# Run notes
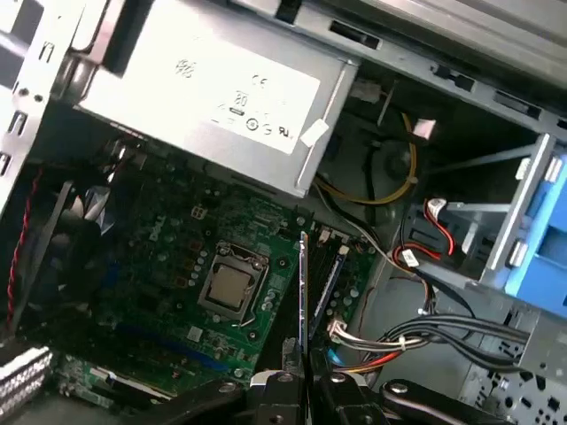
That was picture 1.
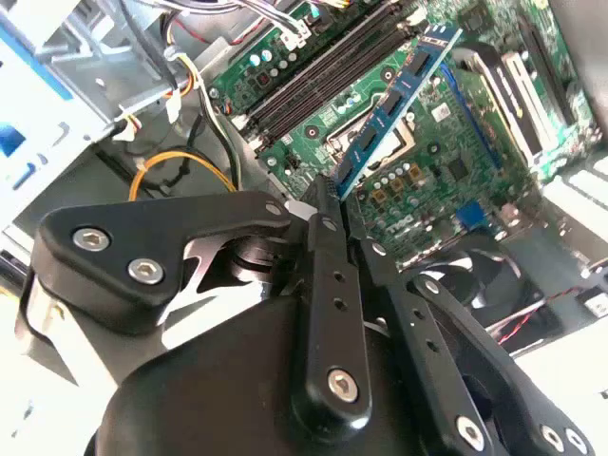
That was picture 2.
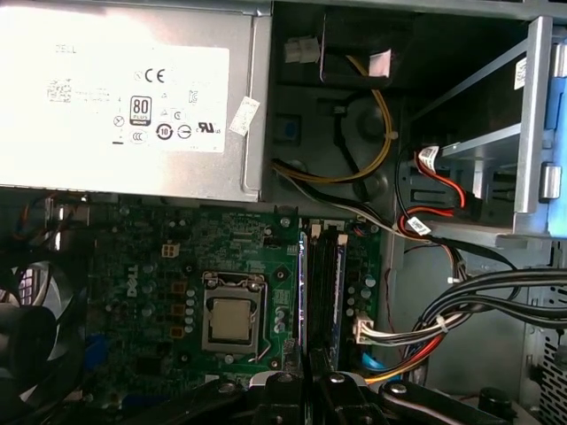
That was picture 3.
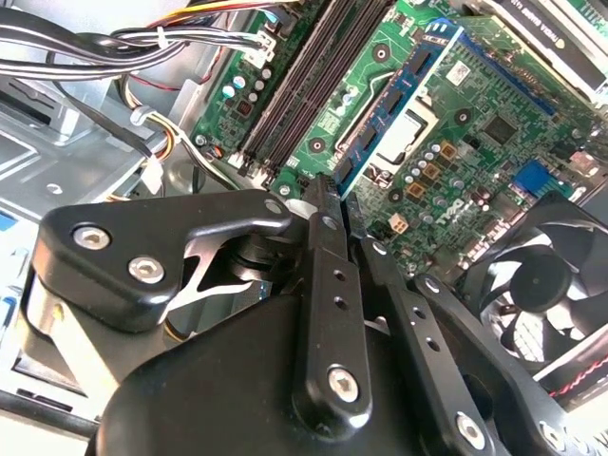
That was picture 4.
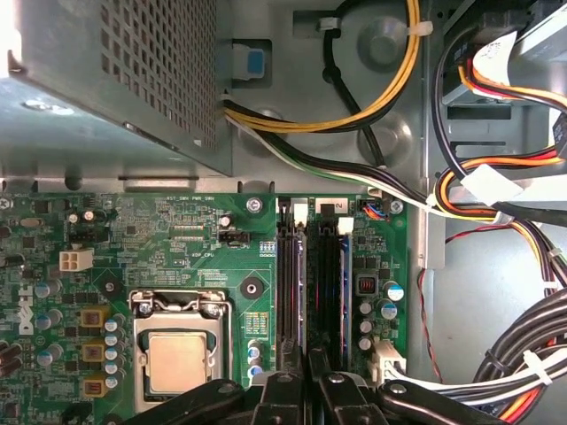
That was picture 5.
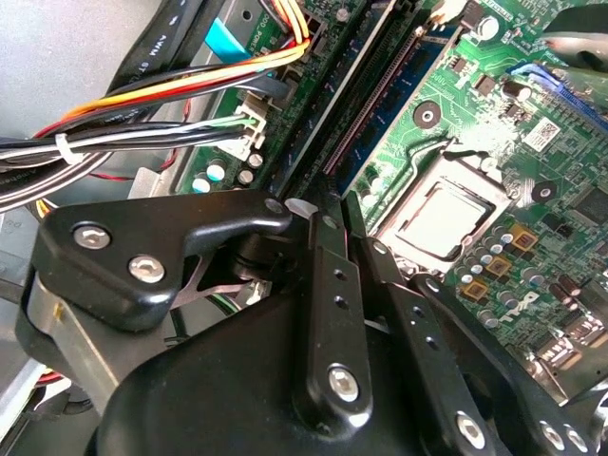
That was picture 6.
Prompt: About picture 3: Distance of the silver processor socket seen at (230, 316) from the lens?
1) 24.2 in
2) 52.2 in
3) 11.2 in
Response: 3) 11.2 in

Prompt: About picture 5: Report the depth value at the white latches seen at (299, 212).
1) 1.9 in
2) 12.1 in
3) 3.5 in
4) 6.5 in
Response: 4) 6.5 in

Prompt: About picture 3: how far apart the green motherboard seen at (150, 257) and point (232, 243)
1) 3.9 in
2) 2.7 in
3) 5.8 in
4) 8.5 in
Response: 2) 2.7 in

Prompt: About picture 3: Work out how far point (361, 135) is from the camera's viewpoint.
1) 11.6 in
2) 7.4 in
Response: 1) 11.6 in

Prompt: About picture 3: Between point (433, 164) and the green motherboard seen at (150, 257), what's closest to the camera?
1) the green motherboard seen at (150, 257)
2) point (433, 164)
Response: 2) point (433, 164)

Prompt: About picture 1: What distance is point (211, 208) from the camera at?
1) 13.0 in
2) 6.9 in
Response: 1) 13.0 in

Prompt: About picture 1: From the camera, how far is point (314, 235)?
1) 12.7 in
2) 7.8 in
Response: 1) 12.7 in

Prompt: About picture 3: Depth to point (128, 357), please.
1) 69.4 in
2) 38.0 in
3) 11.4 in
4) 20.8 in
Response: 3) 11.4 in

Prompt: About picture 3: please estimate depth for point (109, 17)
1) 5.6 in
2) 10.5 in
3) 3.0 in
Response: 1) 5.6 in

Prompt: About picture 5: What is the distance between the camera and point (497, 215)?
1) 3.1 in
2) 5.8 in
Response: 2) 5.8 in

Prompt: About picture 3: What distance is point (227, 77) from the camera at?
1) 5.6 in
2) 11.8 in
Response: 1) 5.6 in

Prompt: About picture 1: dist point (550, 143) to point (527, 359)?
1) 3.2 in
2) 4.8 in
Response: 2) 4.8 in

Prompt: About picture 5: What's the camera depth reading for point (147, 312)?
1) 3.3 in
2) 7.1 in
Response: 2) 7.1 in

